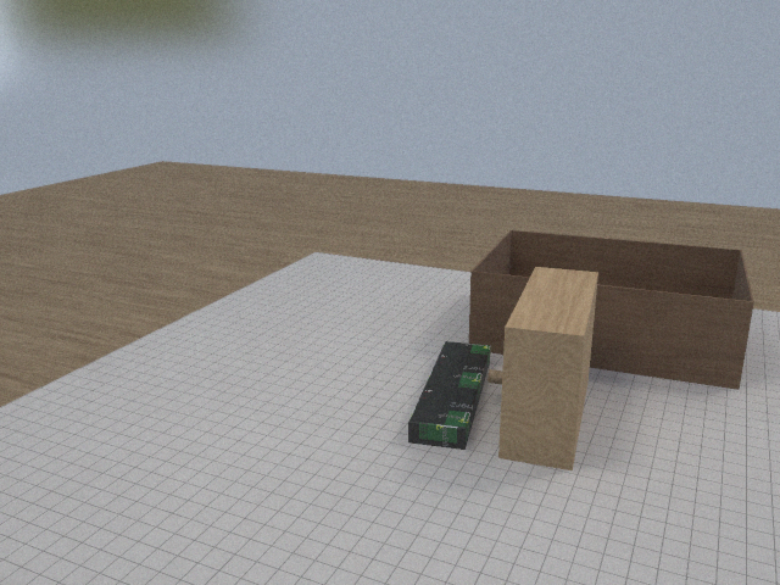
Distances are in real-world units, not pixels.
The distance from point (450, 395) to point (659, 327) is 191mm.
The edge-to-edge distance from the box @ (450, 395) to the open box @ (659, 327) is 23mm.
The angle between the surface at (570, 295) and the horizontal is 0 degrees.
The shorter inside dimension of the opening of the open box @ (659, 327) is 155mm.
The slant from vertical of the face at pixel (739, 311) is 0 degrees.
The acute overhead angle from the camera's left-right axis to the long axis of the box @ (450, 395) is 76 degrees.
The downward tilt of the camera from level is 19 degrees.
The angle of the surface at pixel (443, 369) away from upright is 90 degrees.
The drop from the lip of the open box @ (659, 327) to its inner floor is 74mm.
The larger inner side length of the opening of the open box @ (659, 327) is 225mm.
